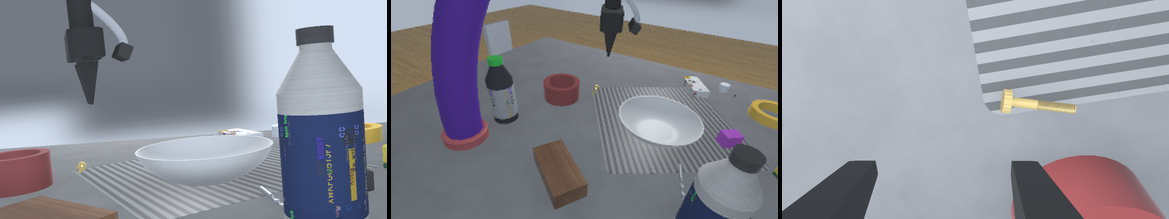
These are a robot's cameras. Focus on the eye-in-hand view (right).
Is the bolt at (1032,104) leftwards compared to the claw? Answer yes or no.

no

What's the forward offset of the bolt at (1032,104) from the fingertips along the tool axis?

Approx. 9.5 cm.

